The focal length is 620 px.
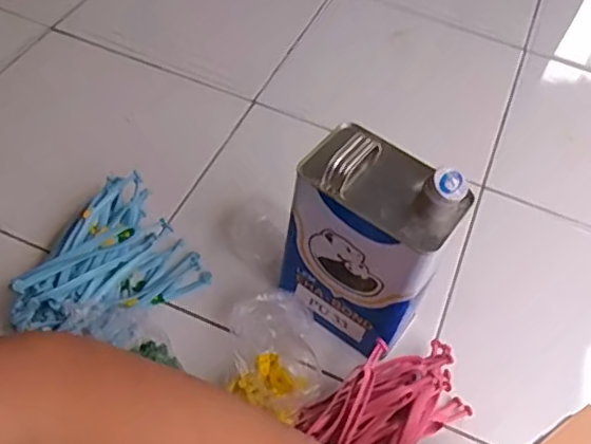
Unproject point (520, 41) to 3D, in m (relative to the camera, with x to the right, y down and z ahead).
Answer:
(0.441, -0.352, 1.213)

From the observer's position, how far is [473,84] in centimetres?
111.8

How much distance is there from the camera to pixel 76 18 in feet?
3.56

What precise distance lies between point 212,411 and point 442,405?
1.772ft

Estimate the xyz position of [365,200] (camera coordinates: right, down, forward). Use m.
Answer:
(0.070, -0.022, 0.622)

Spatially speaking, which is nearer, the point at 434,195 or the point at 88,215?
the point at 434,195

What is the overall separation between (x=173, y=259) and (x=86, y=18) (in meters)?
0.54

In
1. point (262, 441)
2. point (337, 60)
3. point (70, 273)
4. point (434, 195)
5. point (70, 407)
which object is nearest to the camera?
point (70, 407)

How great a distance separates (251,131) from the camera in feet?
3.29

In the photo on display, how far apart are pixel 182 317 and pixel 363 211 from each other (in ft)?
0.94

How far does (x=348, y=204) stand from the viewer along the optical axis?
62.2 centimetres

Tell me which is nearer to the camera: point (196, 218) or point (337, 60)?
point (196, 218)

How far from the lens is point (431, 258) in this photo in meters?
0.65

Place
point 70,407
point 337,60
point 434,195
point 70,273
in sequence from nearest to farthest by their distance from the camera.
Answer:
point 70,407, point 434,195, point 70,273, point 337,60

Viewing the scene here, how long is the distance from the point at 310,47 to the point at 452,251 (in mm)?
476

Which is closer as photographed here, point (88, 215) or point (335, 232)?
point (335, 232)

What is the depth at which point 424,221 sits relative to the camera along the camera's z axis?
24.30 inches

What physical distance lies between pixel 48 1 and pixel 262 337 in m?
0.75

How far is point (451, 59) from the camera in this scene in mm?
1132

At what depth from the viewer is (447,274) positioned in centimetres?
84.3

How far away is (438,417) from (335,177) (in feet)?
1.03

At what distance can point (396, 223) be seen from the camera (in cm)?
61.1

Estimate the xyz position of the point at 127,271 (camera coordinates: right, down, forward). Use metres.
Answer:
(-0.205, 0.060, 0.756)
